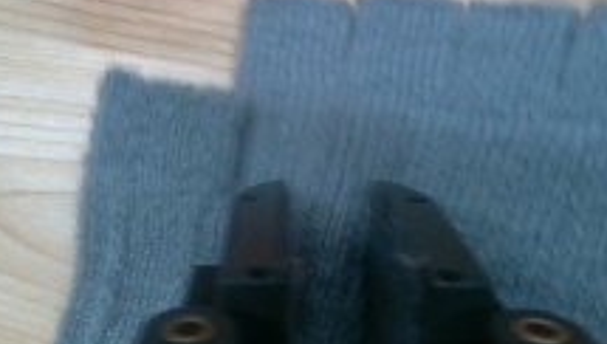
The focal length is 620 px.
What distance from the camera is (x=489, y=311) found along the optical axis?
7.2 cm

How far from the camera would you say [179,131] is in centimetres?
11.8

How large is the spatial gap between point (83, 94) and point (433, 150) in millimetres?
84

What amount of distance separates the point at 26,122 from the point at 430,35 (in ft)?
0.302

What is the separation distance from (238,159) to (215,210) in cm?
1.2

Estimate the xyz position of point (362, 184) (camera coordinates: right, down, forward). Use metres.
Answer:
(0.010, 0.002, 0.103)

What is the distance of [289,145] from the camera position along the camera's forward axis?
0.110 m

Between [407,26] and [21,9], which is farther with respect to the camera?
[21,9]

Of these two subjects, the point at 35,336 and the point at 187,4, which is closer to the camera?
the point at 35,336

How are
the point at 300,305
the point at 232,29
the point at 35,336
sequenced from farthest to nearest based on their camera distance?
the point at 232,29, the point at 35,336, the point at 300,305

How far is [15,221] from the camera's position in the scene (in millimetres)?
128

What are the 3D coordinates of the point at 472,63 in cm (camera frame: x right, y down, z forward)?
(3.1, -2.0, 11.6)

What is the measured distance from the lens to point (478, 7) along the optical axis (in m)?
0.124

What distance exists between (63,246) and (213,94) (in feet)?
0.145

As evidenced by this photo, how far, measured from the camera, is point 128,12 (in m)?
0.154

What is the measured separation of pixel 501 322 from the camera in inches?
2.76

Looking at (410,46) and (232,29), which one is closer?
(410,46)

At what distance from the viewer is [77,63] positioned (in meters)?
0.148

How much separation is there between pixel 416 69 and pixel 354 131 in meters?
0.019

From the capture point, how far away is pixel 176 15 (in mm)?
153

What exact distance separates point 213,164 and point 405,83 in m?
0.038

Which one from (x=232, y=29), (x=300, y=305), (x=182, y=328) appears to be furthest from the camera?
(x=232, y=29)

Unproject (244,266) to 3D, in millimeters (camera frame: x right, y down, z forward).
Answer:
(-7, 11, 74)
